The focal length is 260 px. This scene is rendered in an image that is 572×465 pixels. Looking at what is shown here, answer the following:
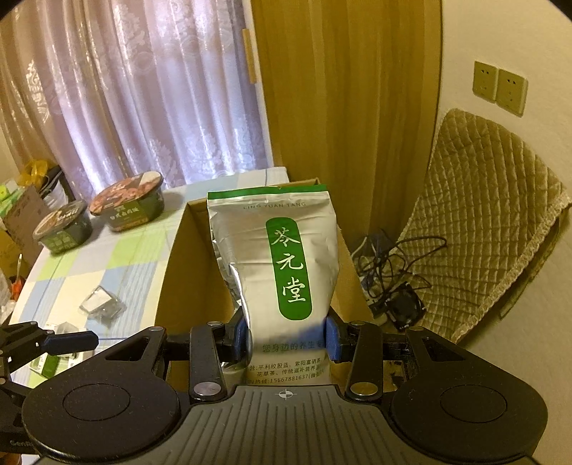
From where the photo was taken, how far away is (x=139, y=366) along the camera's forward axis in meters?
0.06

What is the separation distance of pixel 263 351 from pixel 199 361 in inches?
1.81

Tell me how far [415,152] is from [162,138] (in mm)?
1340

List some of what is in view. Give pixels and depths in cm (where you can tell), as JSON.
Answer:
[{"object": "clear plastic case", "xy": [102, 304]}, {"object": "quilted chair cover", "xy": [483, 222], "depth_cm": 47.7}, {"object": "foil pouch", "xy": [282, 258], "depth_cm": 12.0}, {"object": "cardboard box", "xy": [179, 272], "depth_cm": 33.3}]

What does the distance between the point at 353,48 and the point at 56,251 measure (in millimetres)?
945

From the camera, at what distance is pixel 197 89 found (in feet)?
3.93

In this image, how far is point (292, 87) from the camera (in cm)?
55.9

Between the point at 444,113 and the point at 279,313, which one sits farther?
the point at 444,113

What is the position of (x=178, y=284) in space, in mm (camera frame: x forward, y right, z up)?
(320, -137, -47)

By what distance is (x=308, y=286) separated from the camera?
11.7 cm

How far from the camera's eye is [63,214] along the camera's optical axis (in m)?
0.54

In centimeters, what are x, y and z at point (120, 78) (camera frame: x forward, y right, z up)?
(103.4, -90.2, 92.4)

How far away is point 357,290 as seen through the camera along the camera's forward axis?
25.0cm

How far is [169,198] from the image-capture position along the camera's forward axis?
665mm

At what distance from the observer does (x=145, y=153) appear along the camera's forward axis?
4.566 feet

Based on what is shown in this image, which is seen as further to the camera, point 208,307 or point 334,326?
point 208,307

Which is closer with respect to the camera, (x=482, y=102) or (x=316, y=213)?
(x=316, y=213)

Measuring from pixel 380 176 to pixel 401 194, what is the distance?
11.9cm
